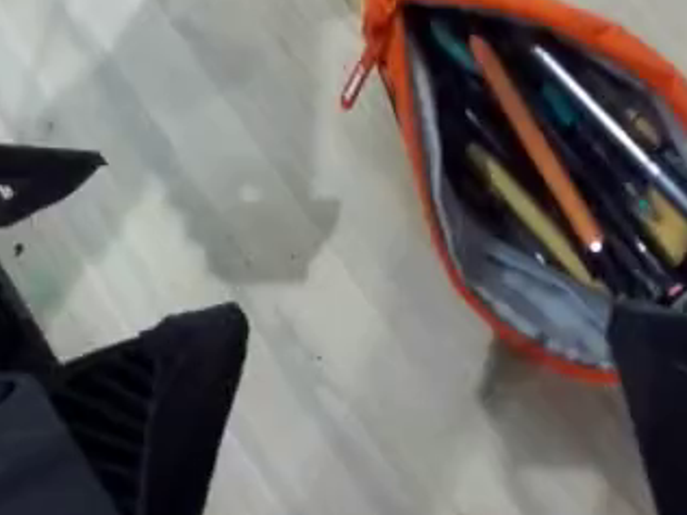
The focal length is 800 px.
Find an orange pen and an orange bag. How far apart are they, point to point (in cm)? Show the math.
Orange pen: at (583, 224), depth ≈ 34.4 cm
Orange bag: at (546, 311), depth ≈ 33.3 cm
Gap across the image ≈ 4.1 cm
Depth gap = 34.4 - 33.3 = 1.1 cm
Straight-line distance = √(gap across the image² + depth gap²) = √(4.1² + 1.1²) = 4.2 cm
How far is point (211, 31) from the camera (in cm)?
46.7
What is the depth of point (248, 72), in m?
0.458
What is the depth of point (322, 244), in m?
0.440
